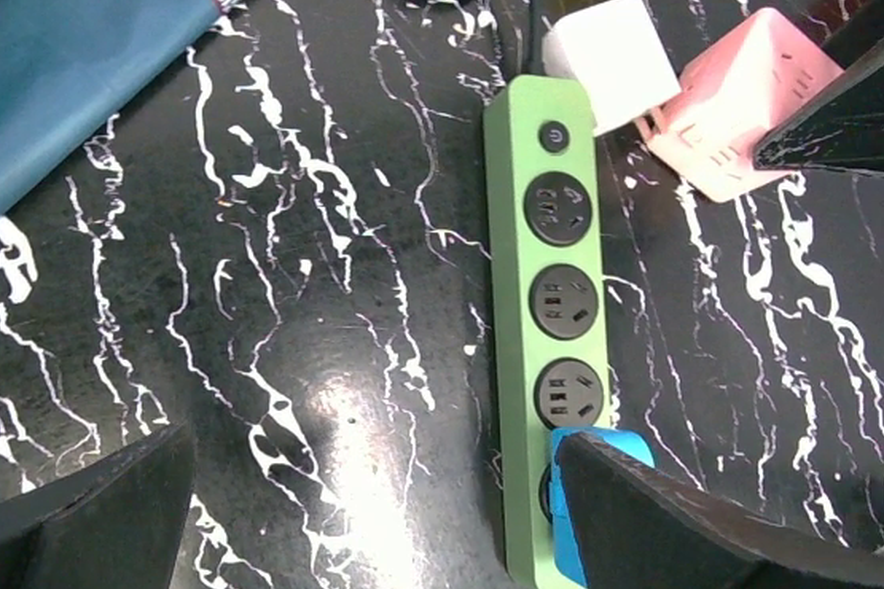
Query: Which side, left or right, should the arm veer to avoid clipping the pink block seen at column 746, row 85? Return JSON.
Result: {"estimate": "left"}
Query: To keep the pink block seen at column 746, row 85 from colliding with the green power strip, which sideways direction in the image should it not be moved, left or right? Return JSON.
Result: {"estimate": "left"}
